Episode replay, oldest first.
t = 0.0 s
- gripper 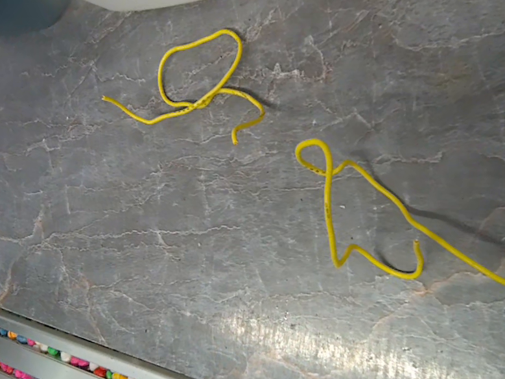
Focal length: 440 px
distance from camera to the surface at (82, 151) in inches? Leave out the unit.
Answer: 14.4
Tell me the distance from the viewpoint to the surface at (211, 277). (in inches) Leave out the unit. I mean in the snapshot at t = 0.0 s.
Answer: 11.6
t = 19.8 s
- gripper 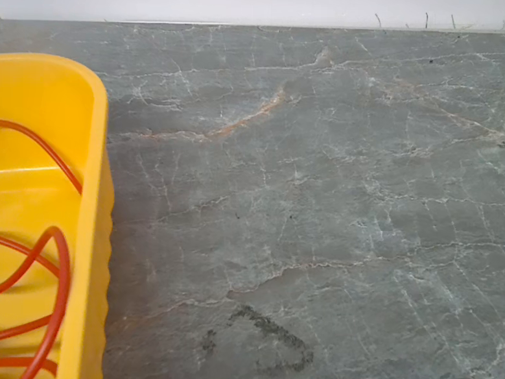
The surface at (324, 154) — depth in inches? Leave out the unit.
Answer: 11.0
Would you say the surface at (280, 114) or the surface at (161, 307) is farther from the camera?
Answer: surface at (280, 114)
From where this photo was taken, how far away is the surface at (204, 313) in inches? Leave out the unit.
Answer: 8.0
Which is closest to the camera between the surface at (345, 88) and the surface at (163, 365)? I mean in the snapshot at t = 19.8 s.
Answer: surface at (163, 365)
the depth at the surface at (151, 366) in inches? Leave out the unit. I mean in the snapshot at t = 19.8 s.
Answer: 7.3
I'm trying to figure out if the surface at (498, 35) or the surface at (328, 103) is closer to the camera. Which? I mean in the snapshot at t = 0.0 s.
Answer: surface at (498, 35)
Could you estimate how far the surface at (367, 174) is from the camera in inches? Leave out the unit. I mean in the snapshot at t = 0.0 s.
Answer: 9.5
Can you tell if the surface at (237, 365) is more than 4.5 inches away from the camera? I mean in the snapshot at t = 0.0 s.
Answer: Yep
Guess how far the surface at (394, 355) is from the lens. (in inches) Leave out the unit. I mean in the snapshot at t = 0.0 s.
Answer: 9.1
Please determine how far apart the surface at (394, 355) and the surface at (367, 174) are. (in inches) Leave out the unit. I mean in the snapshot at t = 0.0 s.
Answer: 3.7
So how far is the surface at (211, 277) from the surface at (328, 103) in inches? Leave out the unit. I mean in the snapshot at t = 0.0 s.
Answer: 5.2
